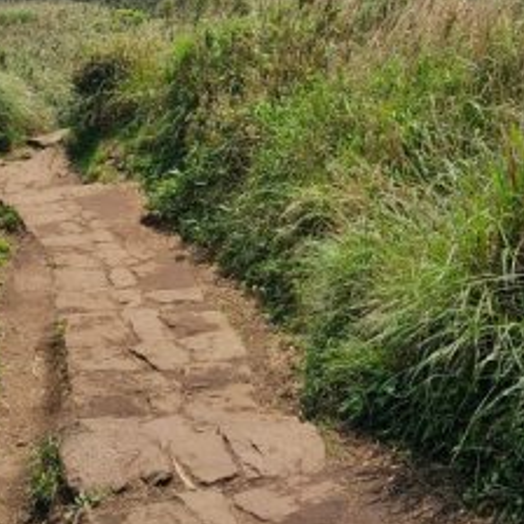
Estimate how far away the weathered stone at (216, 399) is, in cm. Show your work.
Opposite edges: (182, 407), (261, 404)
True span ≈ 31.7 cm
Apparent span = sqrt((261 - 182)^2 + (407 - 404)^2) = 79 px
Focal length ≈ 960 px
Distance = focal length * true span / apparent span = 960 * 31.7 / 79 = 385.2 cm
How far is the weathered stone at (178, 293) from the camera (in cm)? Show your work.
Opposite edges: (145, 297), (204, 291)
True span ≈ 31.6 cm
Apparent span = sqrt((204 - 145)^2 + (297 - 291)^2) = 59 px
Distance = focal length * true span / apparent span = 960 * 31.6 / 59 = 514.2 cm
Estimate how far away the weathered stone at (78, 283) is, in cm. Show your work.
Opposite edges: (54, 285), (106, 277)
True span ≈ 29.3 cm
Apparent span = sqrt((106 - 54)^2 + (285 - 277)^2) = 53 px
Distance = focal length * true span / apparent span = 960 * 29.3 / 53 = 530.7 cm
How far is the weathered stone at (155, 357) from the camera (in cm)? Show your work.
Opposite edges: (130, 349), (188, 361)
True span ≈ 26.6 cm
Apparent span = sqrt((188 - 130)^2 + (361 - 349)^2) = 59 px
Distance = focal length * true span / apparent span = 960 * 26.6 / 59 = 432.8 cm
